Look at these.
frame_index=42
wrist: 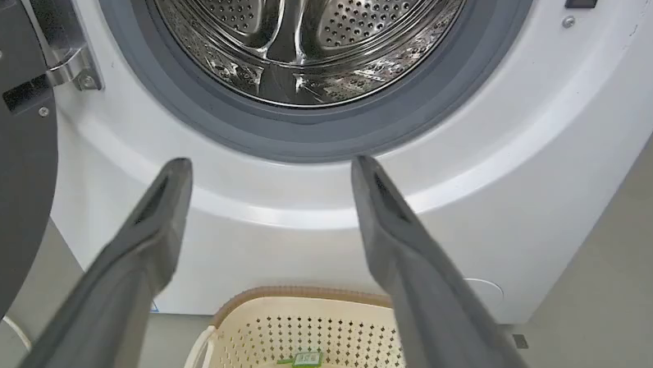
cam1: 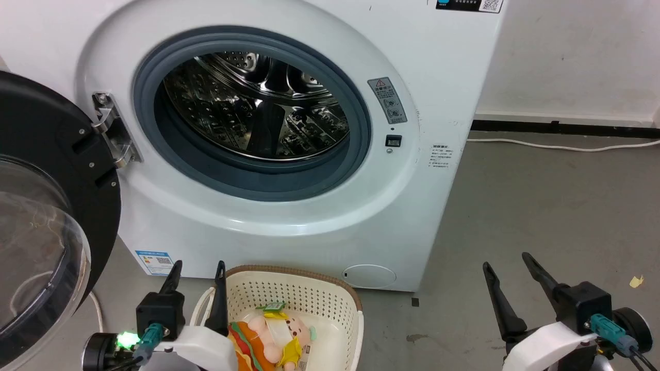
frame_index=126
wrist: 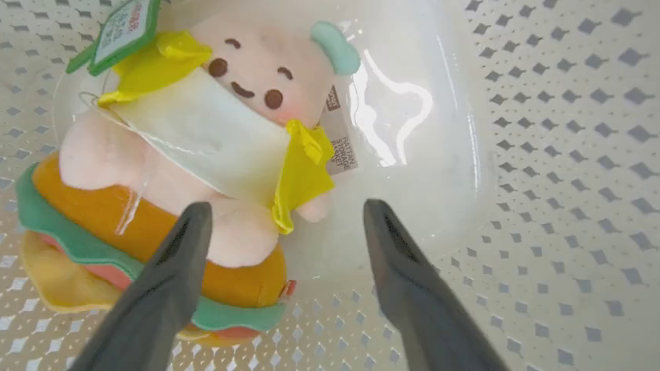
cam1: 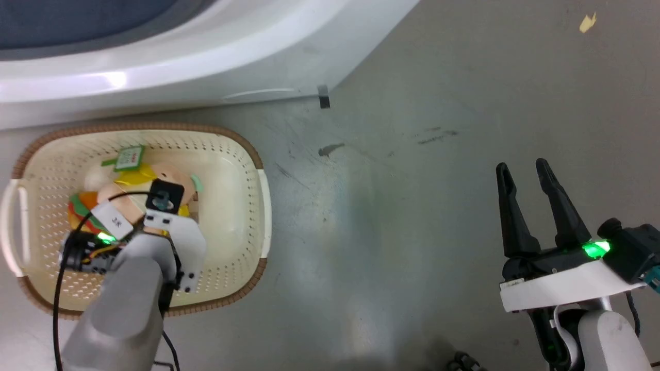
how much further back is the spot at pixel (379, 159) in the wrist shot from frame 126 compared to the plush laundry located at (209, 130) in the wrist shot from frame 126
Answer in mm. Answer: Approx. 78 mm
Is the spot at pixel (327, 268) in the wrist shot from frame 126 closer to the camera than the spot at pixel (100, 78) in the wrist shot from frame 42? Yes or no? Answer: Yes
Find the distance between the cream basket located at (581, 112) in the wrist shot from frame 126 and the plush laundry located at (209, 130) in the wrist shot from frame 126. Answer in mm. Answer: Approx. 147 mm
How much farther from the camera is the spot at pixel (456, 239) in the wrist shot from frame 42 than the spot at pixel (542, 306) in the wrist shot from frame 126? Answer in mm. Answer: 295 mm
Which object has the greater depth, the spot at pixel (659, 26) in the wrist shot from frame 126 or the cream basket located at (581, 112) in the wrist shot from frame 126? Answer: The cream basket located at (581, 112) in the wrist shot from frame 126
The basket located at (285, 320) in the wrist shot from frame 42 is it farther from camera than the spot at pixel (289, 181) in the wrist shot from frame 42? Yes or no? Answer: Yes
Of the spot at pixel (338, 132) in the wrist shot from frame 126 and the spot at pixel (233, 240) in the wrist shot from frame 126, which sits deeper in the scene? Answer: The spot at pixel (338, 132) in the wrist shot from frame 126
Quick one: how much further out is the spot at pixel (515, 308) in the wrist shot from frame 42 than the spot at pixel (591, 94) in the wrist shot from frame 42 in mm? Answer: Approx. 232 mm
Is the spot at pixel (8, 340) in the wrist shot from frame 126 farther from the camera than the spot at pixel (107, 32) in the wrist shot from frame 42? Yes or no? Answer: No
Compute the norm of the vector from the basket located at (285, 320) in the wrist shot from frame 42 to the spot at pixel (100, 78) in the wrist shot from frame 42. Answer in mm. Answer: Approx. 362 mm
